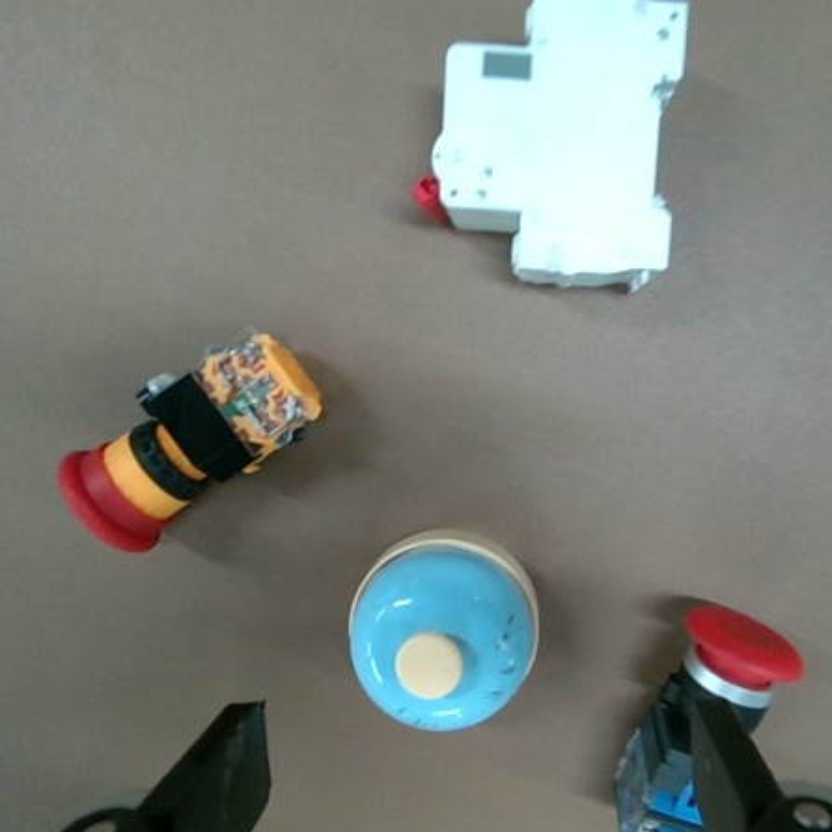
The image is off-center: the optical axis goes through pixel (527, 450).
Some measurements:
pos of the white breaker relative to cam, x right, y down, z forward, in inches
0.4, -3.4, 7.9
